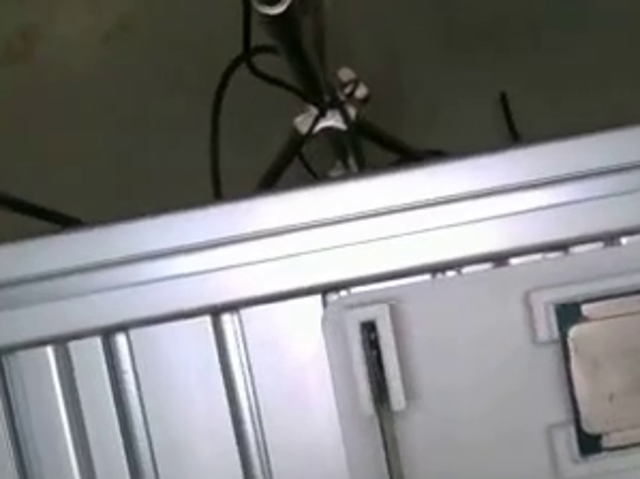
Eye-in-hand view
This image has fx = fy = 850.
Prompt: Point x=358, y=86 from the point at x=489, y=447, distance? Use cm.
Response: 54.8 centimetres

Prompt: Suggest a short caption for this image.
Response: Workbench edge with parts on a pale plate

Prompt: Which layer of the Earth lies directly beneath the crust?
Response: The mantle

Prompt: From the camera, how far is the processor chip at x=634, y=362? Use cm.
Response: 26.5 centimetres

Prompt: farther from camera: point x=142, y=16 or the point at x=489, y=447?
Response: point x=142, y=16

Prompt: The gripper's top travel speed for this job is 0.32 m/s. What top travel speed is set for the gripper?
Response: 0.32 m/s

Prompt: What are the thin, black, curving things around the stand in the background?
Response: Cables

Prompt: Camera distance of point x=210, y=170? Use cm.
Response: 116.1 centimetres

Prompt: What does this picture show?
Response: A tilted close view of a silvery metal rail and slats, with a pale plate holding a few parts and a stand with black cables on the dark floor behind.

